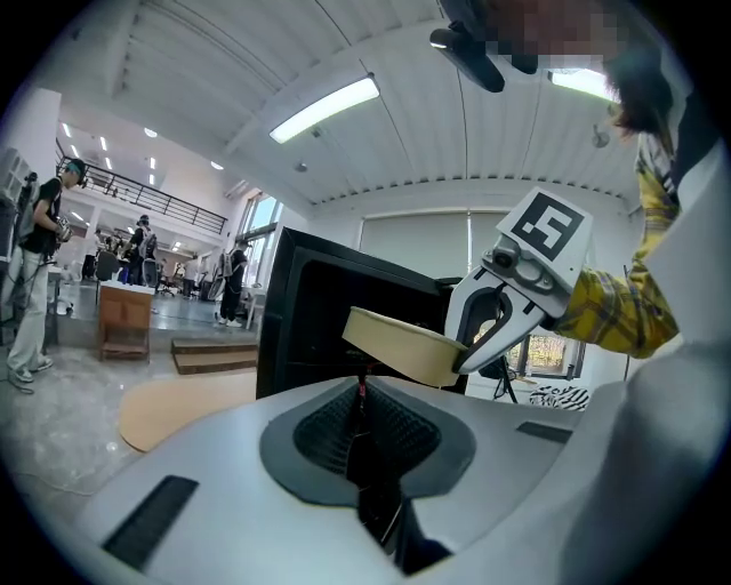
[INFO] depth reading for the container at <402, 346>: 15 cm
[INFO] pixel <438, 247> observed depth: 217 cm
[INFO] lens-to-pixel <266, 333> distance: 18 cm
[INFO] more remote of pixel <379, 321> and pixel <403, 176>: Pixel <403, 176>
